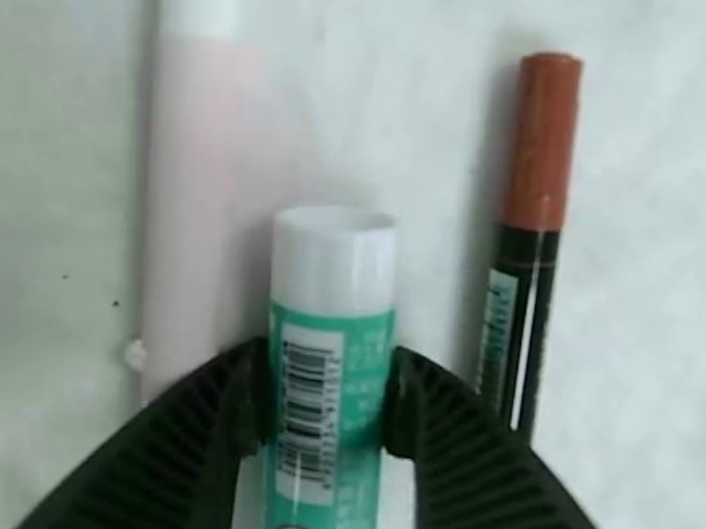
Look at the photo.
What is the distance between the camera and the spot at 4,244 in cm?
=> 11.3 cm.
How far is the spot at 170,247 to the spot at 231,417 in cm?
=> 2.8 cm.
What's the camera's distance to the spot at 170,247 in cm?
=> 11.4 cm.
is the spot at 371,271 closer than 6 cm to the camera
=> No.
